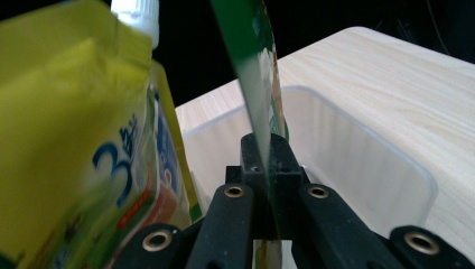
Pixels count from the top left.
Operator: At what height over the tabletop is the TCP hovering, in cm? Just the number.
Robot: 12.8
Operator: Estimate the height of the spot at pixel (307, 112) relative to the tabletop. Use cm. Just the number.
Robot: 7.3
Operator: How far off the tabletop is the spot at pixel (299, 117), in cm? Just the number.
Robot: 6.5
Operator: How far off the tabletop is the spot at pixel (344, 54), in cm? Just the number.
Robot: 0.0
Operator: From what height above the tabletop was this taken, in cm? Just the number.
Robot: 21.2
